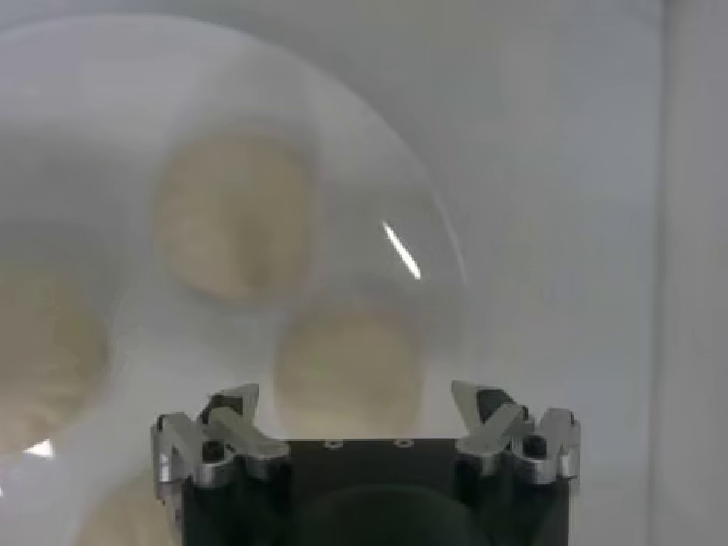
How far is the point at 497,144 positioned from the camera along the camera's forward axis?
12.52 inches

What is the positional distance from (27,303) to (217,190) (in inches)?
3.98

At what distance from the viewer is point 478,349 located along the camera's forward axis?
0.31 m

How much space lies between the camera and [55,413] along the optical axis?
20.6 centimetres

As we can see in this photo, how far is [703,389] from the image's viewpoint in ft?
1.19

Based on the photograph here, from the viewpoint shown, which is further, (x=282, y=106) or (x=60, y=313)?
(x=282, y=106)

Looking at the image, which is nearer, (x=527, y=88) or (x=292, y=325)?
(x=292, y=325)

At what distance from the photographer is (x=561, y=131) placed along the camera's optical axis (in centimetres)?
33.9

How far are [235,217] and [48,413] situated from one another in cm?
12.4

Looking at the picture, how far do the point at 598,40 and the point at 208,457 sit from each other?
369mm

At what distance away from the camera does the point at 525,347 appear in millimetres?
325

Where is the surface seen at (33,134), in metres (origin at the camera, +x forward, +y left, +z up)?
(0.210, 0.149, 0.062)

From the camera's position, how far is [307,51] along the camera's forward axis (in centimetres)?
26.9

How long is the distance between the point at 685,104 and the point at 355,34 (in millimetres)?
269

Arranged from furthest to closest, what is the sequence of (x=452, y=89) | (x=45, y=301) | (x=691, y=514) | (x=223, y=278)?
(x=691, y=514) → (x=452, y=89) → (x=223, y=278) → (x=45, y=301)

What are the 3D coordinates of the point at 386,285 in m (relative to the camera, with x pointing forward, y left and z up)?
(0.283, -0.012, -0.007)

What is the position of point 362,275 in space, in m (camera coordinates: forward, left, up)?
(0.277, 0.001, -0.001)

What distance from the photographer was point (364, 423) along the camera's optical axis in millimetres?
277

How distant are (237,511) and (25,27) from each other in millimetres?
232

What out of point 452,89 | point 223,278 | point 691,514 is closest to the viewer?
point 223,278

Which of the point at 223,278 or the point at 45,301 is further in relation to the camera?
the point at 223,278

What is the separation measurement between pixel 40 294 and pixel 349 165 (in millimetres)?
166

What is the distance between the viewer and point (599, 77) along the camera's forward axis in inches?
13.92
